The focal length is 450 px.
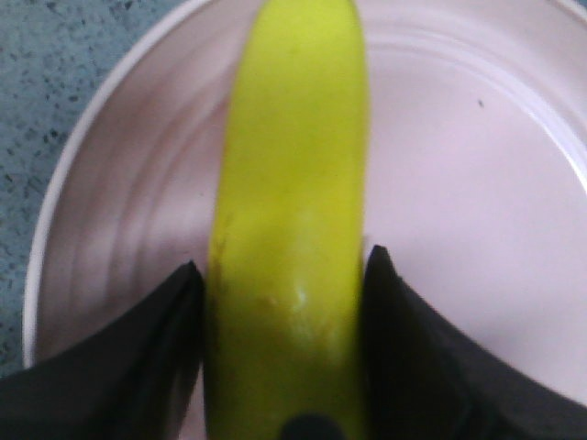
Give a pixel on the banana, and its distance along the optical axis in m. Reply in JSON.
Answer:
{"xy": [289, 211], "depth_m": 0.108}

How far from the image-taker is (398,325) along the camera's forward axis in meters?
0.098

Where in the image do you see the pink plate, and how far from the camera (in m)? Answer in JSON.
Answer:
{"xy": [478, 183], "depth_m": 0.153}

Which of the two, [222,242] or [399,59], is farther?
[399,59]

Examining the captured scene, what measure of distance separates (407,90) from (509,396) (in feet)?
0.348

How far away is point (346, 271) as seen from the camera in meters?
0.108

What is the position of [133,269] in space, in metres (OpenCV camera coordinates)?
(-0.048, 0.021, 0.134)

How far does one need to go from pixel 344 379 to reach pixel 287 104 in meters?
0.068

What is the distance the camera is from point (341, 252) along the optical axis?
109 millimetres

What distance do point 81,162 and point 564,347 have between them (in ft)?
0.521

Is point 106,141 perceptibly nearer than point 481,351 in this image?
No

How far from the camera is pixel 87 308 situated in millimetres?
124

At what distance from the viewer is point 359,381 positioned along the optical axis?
10.7cm

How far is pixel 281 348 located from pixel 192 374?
0.025 m

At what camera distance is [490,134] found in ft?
0.505

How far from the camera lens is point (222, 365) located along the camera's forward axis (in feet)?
0.344

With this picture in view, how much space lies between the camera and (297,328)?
0.100 m

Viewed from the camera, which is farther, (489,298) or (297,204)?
(489,298)

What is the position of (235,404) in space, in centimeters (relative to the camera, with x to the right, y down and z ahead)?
(-1.3, 4.6, 10.2)
